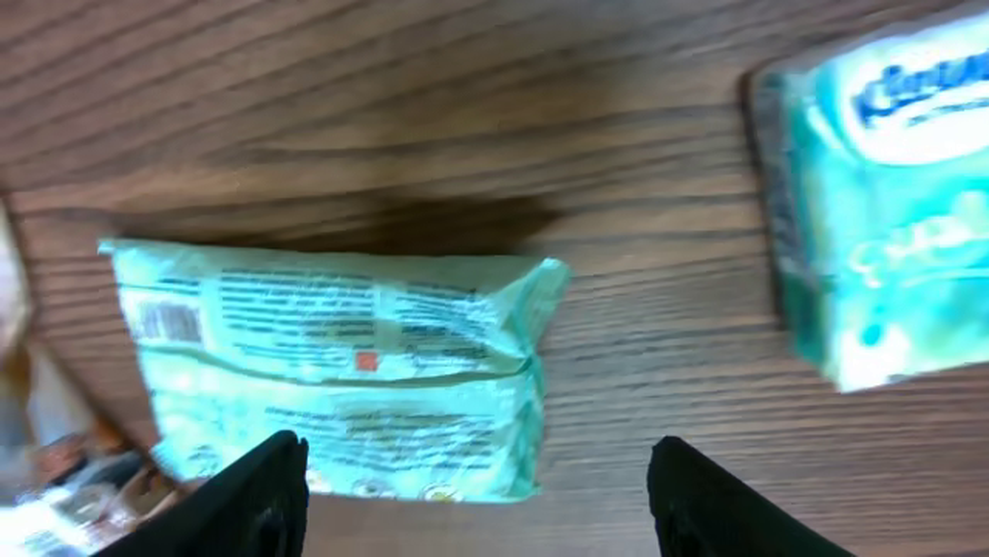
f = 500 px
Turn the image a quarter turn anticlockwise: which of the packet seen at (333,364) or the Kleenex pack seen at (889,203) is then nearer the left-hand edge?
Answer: the Kleenex pack
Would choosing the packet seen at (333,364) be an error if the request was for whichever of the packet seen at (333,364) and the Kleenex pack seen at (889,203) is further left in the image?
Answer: no
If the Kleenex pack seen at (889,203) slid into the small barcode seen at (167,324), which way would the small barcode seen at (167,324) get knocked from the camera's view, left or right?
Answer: left
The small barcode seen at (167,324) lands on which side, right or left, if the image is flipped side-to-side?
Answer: right
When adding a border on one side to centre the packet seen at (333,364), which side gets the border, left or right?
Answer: left
